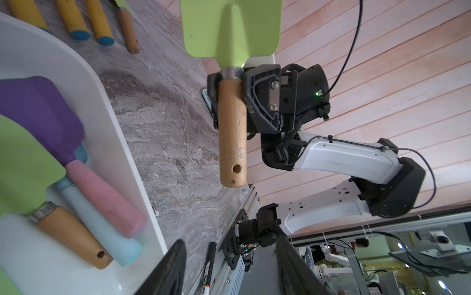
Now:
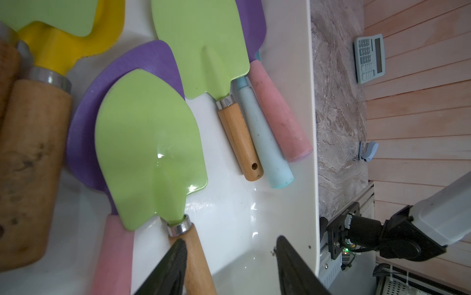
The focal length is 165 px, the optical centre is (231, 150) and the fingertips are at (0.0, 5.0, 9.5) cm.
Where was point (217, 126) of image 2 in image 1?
[41, 236]
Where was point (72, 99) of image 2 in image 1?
out of view
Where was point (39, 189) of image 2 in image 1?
out of view
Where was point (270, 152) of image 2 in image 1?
[109, 237]
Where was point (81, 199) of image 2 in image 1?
out of view
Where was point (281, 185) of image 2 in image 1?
[128, 261]
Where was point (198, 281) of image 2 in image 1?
out of view
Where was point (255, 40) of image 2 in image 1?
[72, 139]
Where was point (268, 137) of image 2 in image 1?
[104, 224]
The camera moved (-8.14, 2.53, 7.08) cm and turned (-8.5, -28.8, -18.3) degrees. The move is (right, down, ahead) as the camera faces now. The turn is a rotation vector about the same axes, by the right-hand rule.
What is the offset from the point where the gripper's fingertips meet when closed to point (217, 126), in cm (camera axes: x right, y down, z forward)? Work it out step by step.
Same point in image 1: (41, 236)
Lens distortion: small
With the camera's turn undone = (41, 236) rotated by (8.5, 28.8, 18.3) degrees = (165, 155)
Parallax in x = 165 − 217 = -52 px
Pixels from centre = 165 − 231 = -66 px
Depth = (focal length × move right − pixels from centre × move ahead) / parallax = (165 × (-8.14) − (-66) × 7.08) / (-52) = (-1343.1 − (-467.28)) / (-52) = -875.82 / (-52) = 16.8 cm
Right of the camera = (x − centre x) × depth / focal length = (217 − 231) × 16.8 / 165 = -1.4 cm
Down from the camera = (y − centre y) × depth / focal length = (126 − 150) × 16.8 / 165 = -2.4 cm
From the fingertips = (right, down, depth) − fingertips = (-1.4, -2.4, 16.8) − (0.0, 5.0, 9.5) = (-1.4, -7.4, 7.3) cm
Between the fingers? no
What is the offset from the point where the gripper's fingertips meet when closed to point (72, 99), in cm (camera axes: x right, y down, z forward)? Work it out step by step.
Same point in image 1: out of view, so can't triangulate
Depth ≈ 10.1 cm
Right of the camera ≈ -9.7 cm
Down from the camera ≈ -2.9 cm
From the fingertips = (right, down, depth) − fingertips = (-9.7, -2.9, 10.1) − (0.0, 5.0, 9.5) = (-9.7, -7.9, 0.6) cm
Between the fingers? no
